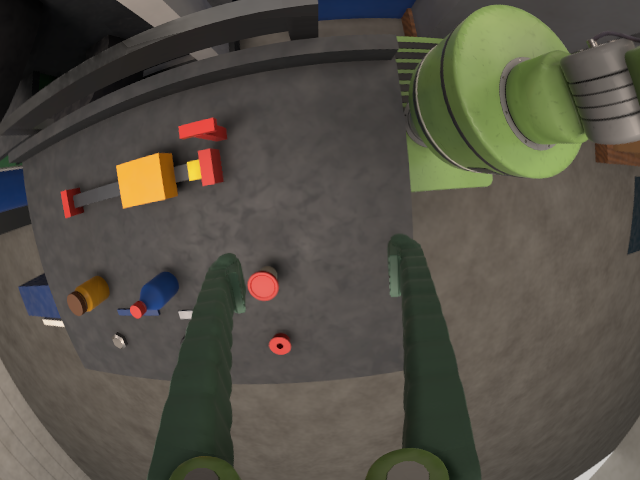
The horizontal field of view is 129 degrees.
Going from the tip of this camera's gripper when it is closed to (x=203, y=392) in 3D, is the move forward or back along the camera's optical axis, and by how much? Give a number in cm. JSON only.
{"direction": "back", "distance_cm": 15.1}

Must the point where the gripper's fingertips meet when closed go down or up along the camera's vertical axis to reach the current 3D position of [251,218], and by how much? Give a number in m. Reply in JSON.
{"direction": "up", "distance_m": 0.065}

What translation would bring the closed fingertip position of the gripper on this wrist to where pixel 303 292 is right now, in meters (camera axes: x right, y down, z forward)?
(-0.030, 0.086, 0.350)

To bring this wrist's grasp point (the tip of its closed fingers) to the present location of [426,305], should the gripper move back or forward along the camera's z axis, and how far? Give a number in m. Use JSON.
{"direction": "back", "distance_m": 0.111}

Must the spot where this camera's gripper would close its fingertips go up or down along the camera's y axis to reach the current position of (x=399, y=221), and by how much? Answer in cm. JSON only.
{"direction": "up", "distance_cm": 5.9}

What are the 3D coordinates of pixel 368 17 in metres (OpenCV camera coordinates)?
(0.263, -1.207, 1.202)

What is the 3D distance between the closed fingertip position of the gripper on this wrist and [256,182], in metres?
0.34

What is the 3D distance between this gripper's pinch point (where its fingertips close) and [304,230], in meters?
0.32

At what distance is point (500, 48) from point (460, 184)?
0.65 metres

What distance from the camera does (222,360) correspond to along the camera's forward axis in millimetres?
111

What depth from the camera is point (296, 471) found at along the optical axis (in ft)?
7.06

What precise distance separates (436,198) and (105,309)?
156.1 centimetres

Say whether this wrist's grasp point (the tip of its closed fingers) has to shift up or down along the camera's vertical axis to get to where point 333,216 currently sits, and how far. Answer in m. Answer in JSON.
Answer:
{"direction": "up", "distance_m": 0.068}

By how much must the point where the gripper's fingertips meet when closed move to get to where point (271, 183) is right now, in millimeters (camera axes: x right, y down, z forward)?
(-87, -129, 292)

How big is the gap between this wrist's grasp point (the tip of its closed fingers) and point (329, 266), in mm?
337

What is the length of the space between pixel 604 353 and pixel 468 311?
2.42 m

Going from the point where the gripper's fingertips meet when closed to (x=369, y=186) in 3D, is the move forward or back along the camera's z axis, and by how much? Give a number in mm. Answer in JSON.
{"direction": "forward", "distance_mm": 294}

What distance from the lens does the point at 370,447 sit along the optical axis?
6.675 ft

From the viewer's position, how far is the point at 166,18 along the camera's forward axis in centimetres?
61.2

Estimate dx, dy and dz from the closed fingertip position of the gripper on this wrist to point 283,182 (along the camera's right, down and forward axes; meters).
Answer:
(-0.064, -0.131, 0.292)
